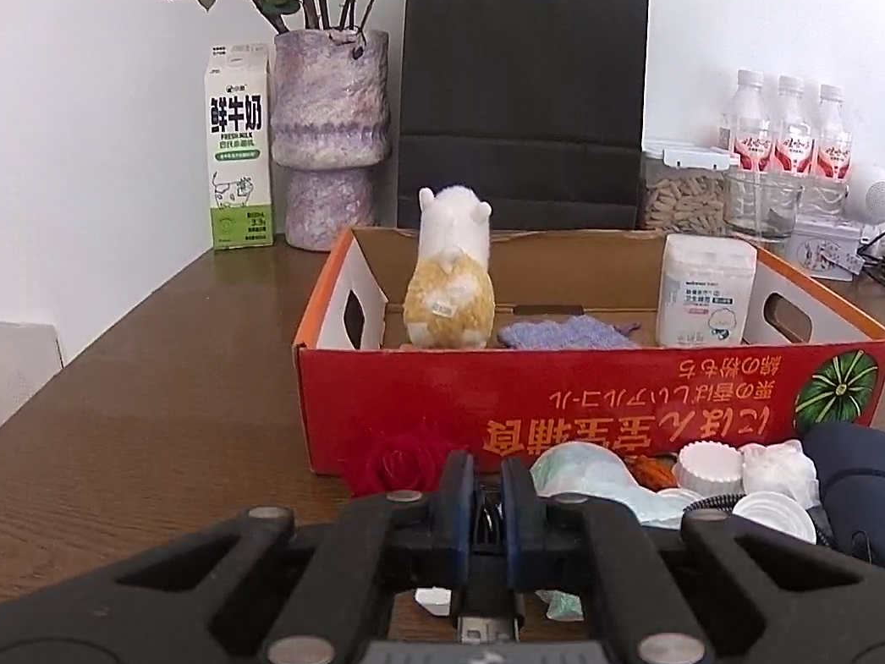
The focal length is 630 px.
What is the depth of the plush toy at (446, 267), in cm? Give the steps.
Real size ≈ 4.4 cm
Edges: (415, 267), (488, 267)
Apparent size = 488 − 415 = 73 px
Depth = focal length × real size / apparent size = 630 × 4.4 / 73 = 38.0 cm
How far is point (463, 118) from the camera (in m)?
0.62
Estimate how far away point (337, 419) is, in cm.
28.7
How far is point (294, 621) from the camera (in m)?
0.06
